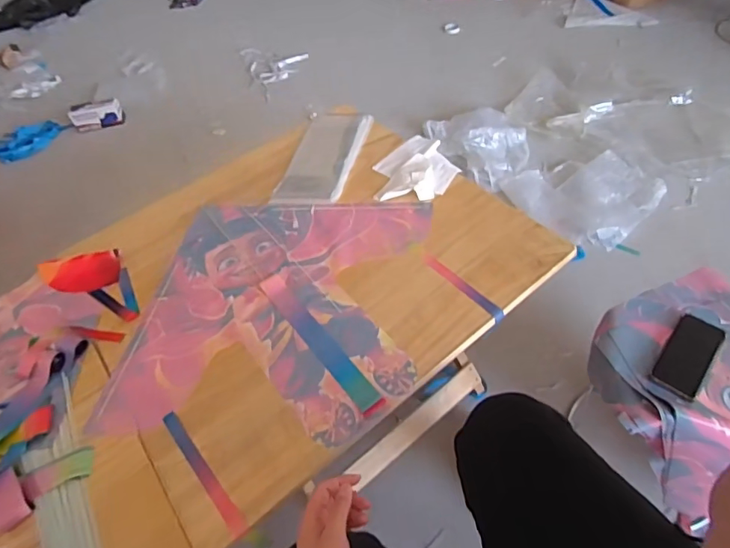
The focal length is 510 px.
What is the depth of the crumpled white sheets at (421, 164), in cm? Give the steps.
Opposite edges: (372, 168), (459, 168)
Real span ≈ 19.6 cm
Apparent span = 459 − 372 = 87 px
Depth = focal length × real span / apparent span = 510 × 19.6 / 87 = 114.9 cm
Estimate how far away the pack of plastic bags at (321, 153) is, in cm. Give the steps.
Opposite edges: (269, 201), (372, 118)
Real span ≈ 31.7 cm
Apparent span = √((372 − 269)² + (201 − 118)²) = 132 px
Depth = focal length × real span / apparent span = 510 × 31.7 / 132 = 122.5 cm
